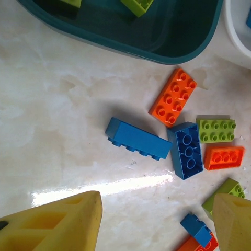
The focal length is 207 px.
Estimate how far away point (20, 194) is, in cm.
19.2
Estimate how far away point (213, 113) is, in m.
0.283
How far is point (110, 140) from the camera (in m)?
0.210
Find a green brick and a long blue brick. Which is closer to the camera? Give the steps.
Green brick: at (217, 130), depth ≈ 27.9 cm
Long blue brick: at (138, 138), depth ≈ 20.3 cm
Compare the depths: 20.3 < 27.9
Closer: long blue brick
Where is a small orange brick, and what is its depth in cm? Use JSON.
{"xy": [223, 157], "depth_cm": 28.4}
